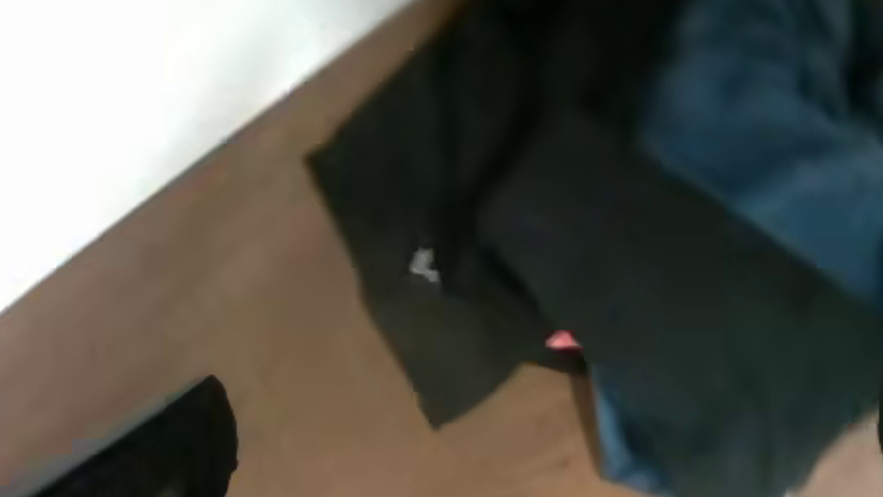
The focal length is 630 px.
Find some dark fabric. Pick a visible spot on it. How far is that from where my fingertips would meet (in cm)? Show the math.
Where the fingertips would meet: pixel (530, 412), depth: about 9.5 cm
Dark fabric: pixel (742, 358), depth: about 35.0 cm
Ahead = object depth - fingertip depth = 35.0 - 9.5 = 25.5 cm
Right of the fingertips: about 11.7 cm
Down from the fingertips: about 6.4 cm
Total distance = sqrt(ahead^2 + right^2 + down^2) = sqrt(25.5^2 + 11.7^2 + 6.4^2) = 28.8 cm
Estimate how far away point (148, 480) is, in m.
0.075
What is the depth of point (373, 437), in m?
0.466
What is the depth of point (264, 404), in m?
0.494
